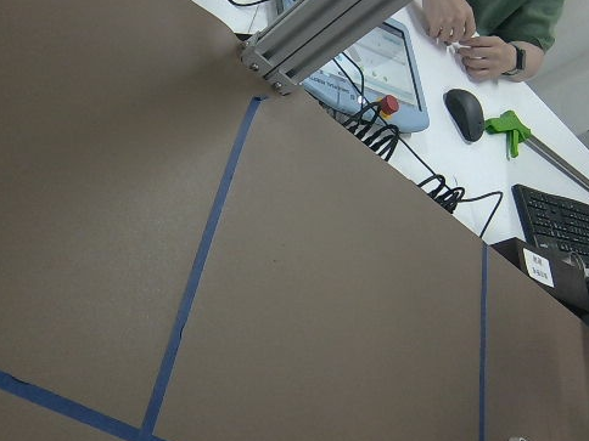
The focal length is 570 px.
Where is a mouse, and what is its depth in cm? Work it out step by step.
Position in the image: (463, 105)
Edge pixels: (455, 89), (479, 137)
Size in the image = sqrt((479 - 455)^2 + (137 - 89)^2) = 54 px
True size ≈ 10.4 cm
Depth = focal length * true size / size in the image = 570 * 10.4 / 54 = 109.8 cm
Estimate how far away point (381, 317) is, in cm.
59.0
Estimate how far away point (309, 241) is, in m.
0.562
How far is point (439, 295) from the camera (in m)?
0.666
